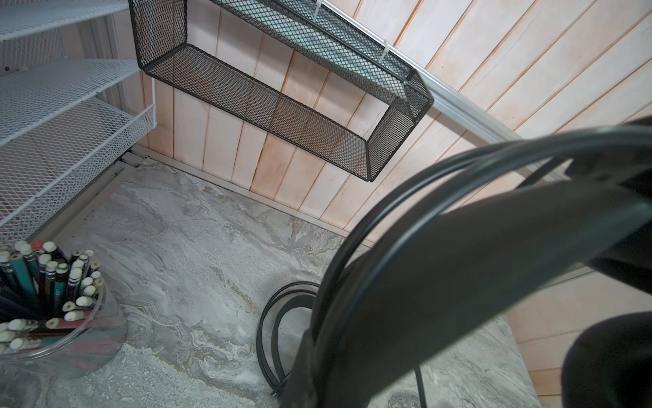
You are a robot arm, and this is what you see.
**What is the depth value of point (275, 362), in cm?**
36.0 centimetres.

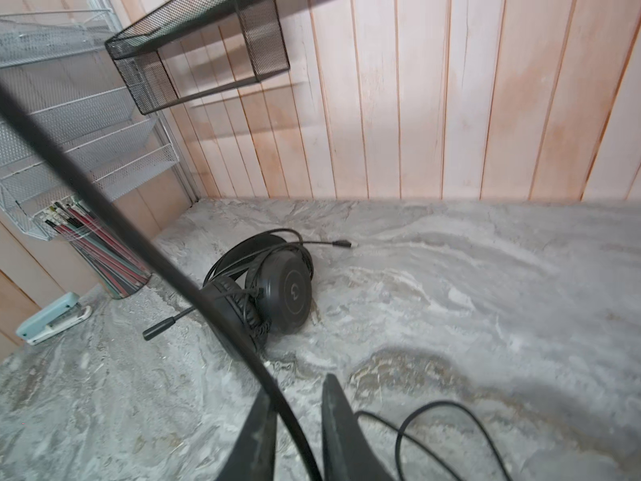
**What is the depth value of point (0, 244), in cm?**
47.7 centimetres.

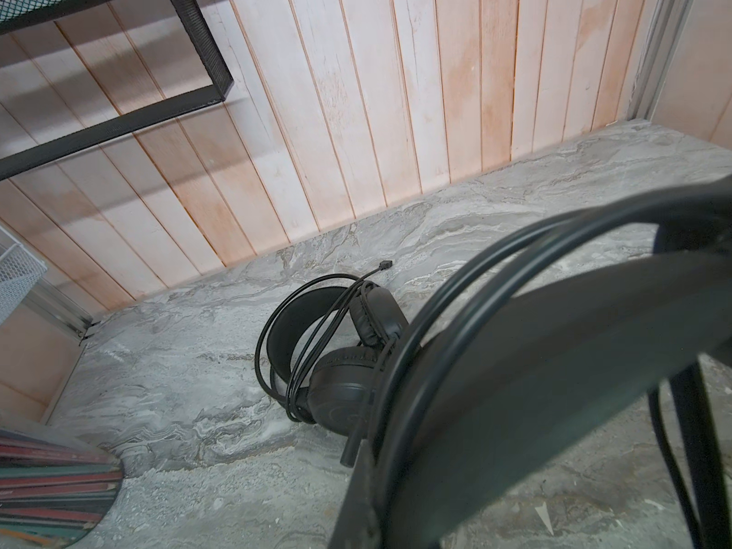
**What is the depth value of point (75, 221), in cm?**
53.7 centimetres.

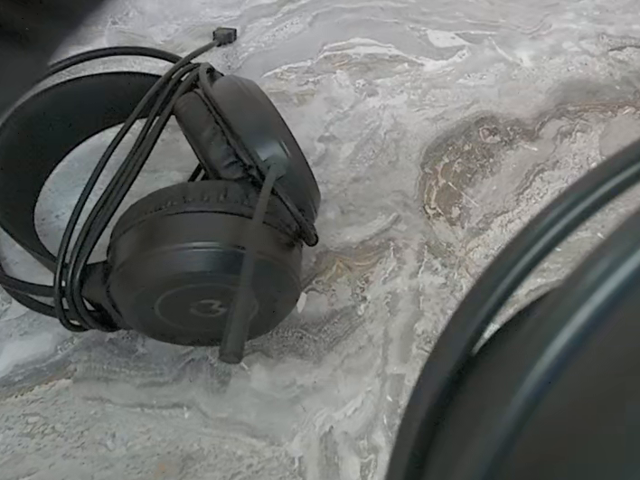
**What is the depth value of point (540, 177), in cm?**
43.1 centimetres.

